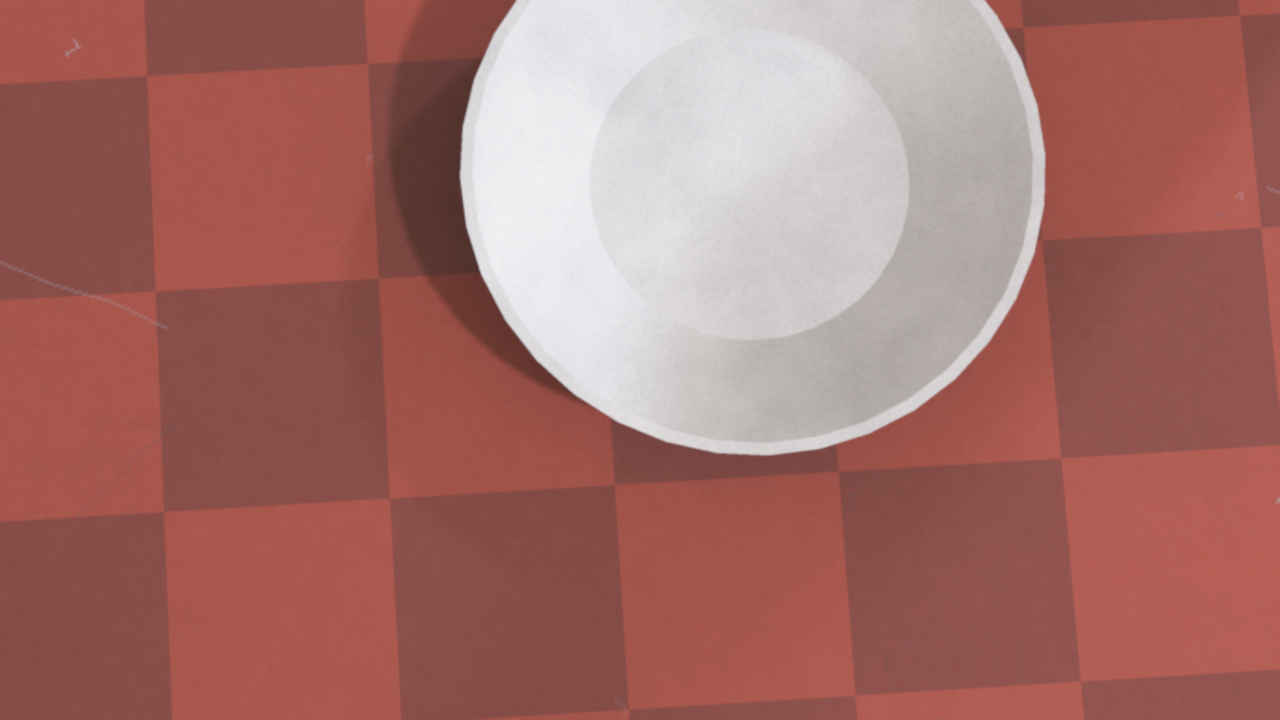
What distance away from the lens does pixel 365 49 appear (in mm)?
869

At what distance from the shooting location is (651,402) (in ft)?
2.739

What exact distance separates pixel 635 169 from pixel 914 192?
0.230 feet

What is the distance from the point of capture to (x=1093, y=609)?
0.846m

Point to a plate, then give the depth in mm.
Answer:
(753, 206), 859 mm

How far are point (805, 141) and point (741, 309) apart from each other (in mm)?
46

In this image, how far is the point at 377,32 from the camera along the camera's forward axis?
2.853ft

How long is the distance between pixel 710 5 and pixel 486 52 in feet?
0.197

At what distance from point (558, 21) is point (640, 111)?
3.1cm

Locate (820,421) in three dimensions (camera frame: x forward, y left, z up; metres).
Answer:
(0.834, -0.044, -0.015)

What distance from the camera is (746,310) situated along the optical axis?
85.4 centimetres

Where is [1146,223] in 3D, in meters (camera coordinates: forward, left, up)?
(0.865, -0.127, 0.034)

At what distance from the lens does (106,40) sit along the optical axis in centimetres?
86.7

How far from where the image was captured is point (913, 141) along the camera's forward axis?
862 mm

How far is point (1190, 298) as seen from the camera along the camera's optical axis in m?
0.862
